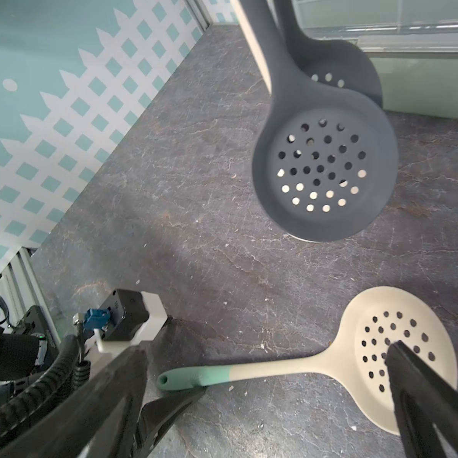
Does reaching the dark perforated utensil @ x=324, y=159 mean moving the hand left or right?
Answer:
Right
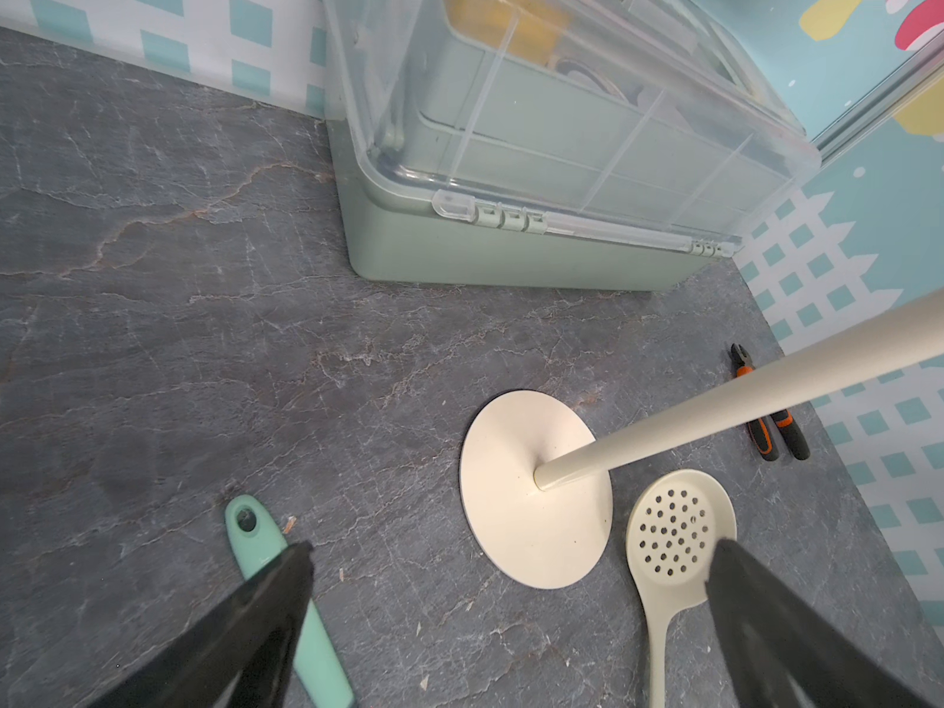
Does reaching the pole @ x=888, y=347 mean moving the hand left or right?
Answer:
Right
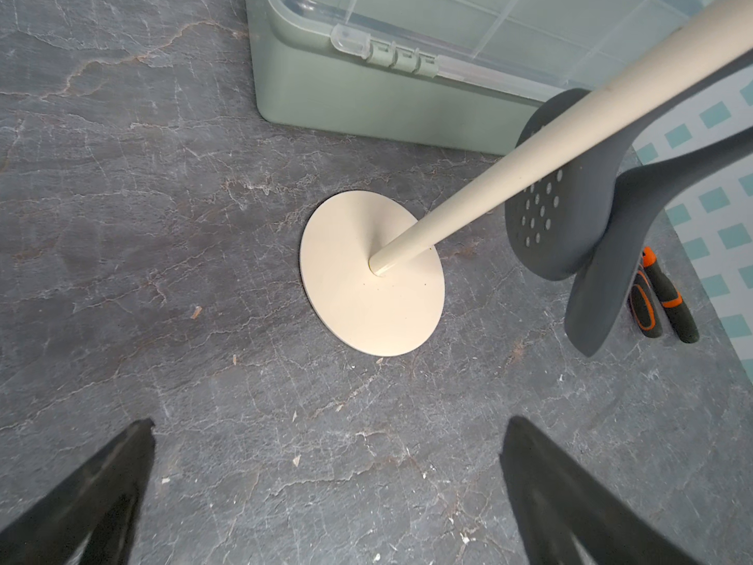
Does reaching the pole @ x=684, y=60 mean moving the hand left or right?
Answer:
Right
